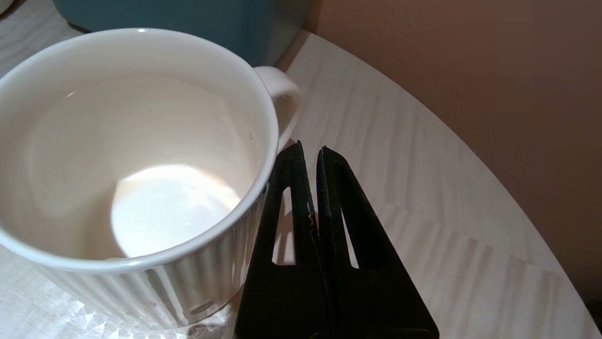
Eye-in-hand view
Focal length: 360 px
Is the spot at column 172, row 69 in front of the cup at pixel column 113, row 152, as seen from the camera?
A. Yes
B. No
A. Yes
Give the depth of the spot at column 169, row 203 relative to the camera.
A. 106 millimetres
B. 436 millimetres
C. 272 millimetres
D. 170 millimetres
D. 170 millimetres
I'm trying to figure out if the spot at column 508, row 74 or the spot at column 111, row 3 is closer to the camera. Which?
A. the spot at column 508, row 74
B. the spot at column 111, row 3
B. the spot at column 111, row 3
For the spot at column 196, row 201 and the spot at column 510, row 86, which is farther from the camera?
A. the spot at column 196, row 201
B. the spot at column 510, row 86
B. the spot at column 510, row 86
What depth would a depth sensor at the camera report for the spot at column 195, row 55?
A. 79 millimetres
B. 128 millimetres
B. 128 millimetres
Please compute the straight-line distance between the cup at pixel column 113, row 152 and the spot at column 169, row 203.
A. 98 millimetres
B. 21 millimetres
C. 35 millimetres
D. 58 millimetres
C. 35 millimetres
